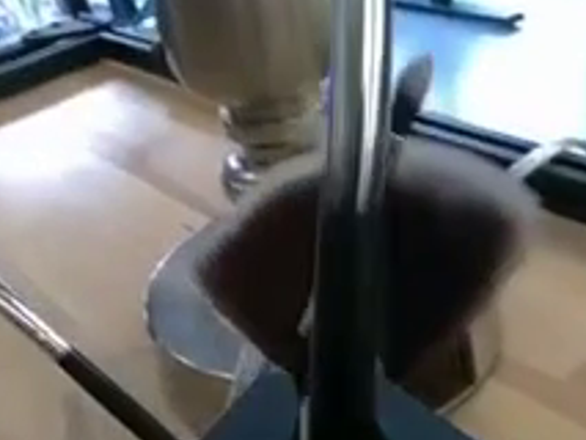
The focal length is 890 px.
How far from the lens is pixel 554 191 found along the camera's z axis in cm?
38.9

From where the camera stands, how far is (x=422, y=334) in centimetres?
15.4

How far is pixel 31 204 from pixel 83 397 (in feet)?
0.640

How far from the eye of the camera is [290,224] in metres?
0.169

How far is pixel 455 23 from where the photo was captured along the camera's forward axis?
9.842 ft

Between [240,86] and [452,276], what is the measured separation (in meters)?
0.134

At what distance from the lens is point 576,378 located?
11.61 inches

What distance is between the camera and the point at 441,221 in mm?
151

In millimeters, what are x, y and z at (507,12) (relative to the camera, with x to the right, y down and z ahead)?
(676, -657, 2897)

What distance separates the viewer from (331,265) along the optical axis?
0.319 feet

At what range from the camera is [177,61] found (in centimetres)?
27.1

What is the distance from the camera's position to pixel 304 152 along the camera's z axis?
11.24 inches

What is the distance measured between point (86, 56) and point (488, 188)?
24.47 inches

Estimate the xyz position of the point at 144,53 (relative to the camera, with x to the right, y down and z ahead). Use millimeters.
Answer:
(-114, -127, 683)

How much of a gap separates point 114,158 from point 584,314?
312mm

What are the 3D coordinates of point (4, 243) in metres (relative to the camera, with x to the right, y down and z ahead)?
(-0.152, 0.012, 0.462)
